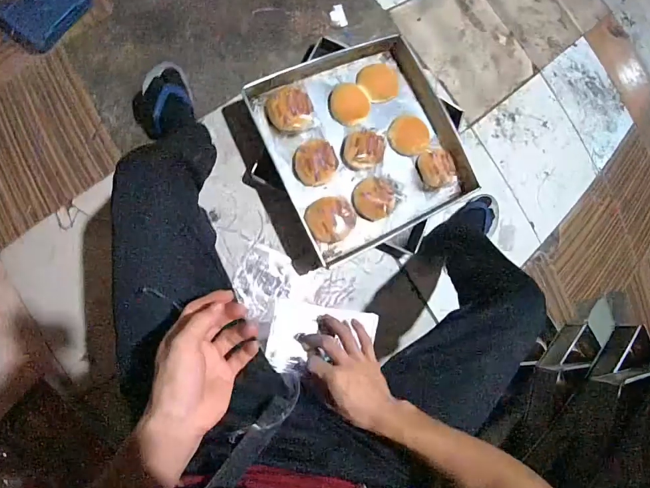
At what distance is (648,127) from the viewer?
1260mm

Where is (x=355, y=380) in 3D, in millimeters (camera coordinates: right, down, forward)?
(37, 155, 446)

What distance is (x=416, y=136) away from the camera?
89.7 cm

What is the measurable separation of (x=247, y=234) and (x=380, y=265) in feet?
1.013

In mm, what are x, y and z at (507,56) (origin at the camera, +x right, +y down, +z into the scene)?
(592, -558, 1089)

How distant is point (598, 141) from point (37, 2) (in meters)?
1.812

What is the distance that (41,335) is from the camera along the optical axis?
72.6 centimetres

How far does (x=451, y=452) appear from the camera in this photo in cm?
38.7

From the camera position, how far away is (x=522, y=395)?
23.88 inches

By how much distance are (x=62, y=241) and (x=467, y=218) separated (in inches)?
37.34

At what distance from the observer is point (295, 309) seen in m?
0.551

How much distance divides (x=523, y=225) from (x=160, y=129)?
0.949 metres

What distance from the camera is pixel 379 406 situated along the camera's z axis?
0.435 m

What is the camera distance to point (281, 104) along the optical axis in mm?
811

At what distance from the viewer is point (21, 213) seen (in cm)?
75.0

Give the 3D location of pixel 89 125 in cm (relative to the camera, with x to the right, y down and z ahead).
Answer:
(-54.5, -26.8, 80.7)

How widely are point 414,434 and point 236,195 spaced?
2.108 feet
